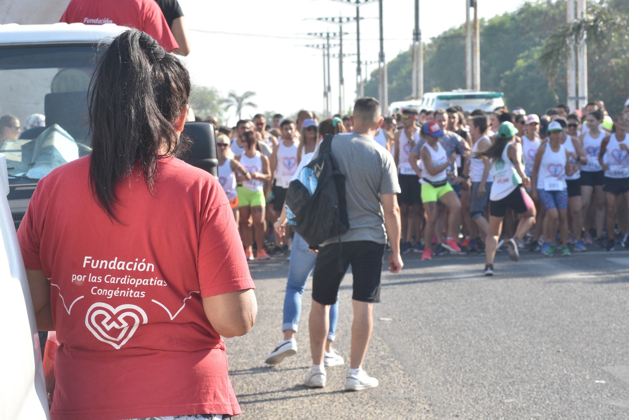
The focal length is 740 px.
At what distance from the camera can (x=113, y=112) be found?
2.04 metres

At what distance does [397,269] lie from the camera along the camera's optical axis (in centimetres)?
541

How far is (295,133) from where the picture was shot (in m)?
12.9

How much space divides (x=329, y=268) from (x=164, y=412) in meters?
3.23

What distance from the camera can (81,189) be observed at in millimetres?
2080

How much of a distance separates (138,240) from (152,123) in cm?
32

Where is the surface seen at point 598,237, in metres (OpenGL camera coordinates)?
(4.61, -0.44, -12.09)

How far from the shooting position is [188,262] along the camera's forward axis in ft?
6.77

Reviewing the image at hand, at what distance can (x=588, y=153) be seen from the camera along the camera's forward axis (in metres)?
12.1

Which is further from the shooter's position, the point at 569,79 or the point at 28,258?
the point at 569,79

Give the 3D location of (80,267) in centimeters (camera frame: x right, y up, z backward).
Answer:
(-65, -16, -208)

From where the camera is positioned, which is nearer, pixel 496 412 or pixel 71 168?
pixel 71 168

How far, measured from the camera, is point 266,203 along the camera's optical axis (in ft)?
43.0

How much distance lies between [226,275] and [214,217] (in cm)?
16

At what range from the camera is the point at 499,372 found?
17.9ft

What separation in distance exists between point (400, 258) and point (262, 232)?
653 centimetres

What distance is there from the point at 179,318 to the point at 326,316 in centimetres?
327

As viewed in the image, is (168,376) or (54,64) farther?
(54,64)

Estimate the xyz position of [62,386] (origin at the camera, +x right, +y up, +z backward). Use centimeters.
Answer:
(-70, -49, -207)

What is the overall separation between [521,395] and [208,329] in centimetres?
340

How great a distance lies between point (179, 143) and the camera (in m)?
2.18

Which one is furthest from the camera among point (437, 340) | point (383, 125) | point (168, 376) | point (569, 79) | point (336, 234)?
point (569, 79)

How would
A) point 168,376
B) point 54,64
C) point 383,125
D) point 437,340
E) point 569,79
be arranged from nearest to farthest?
1. point 168,376
2. point 54,64
3. point 437,340
4. point 383,125
5. point 569,79
